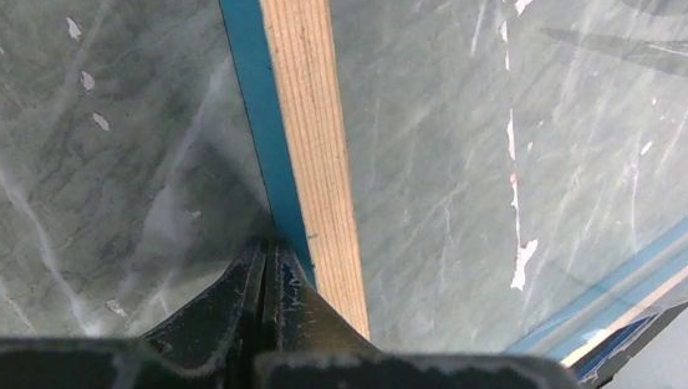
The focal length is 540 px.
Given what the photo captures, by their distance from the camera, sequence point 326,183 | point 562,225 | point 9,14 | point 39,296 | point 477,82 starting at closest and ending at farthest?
point 9,14, point 39,296, point 326,183, point 477,82, point 562,225

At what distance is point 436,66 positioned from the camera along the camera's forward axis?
0.15 meters

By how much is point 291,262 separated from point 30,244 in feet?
0.19

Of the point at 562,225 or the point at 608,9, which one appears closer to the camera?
the point at 608,9

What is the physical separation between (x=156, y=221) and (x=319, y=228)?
0.04 metres

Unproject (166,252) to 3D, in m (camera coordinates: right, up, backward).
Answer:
(-0.045, -0.015, -0.133)

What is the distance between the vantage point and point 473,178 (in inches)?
7.73

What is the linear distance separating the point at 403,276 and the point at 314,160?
0.08 m

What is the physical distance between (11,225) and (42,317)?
0.03 metres

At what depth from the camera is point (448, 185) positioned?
0.19m

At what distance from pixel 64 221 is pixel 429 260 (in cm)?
13.5

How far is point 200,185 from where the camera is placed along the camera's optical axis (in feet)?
0.42

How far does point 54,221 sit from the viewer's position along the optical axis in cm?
11.1

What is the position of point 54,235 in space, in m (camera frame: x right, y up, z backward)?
(-0.064, -0.009, -0.112)

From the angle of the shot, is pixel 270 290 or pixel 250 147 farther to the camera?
pixel 250 147

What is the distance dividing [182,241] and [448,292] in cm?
13.1

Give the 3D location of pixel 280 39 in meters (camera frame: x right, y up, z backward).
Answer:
(-0.014, 0.033, -0.114)

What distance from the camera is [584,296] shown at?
323 millimetres

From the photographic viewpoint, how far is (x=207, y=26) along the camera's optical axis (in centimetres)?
10.9

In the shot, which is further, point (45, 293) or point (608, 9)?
point (608, 9)

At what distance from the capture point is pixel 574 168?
236 mm

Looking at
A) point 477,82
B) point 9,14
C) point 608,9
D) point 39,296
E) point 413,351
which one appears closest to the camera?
point 9,14

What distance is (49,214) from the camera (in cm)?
10.9
